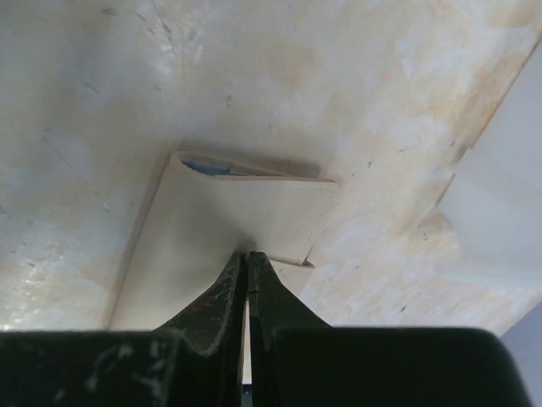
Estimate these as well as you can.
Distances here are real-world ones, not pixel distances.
The segment joining the point at (321, 97) and the point at (286, 32) has a length of 2.9 cm.
The segment joining the point at (256, 233) and the point at (483, 167) has a length of 12.0 cm.
The segment joining the point at (102, 168) and the point at (46, 279) has a length of 4.7 cm.
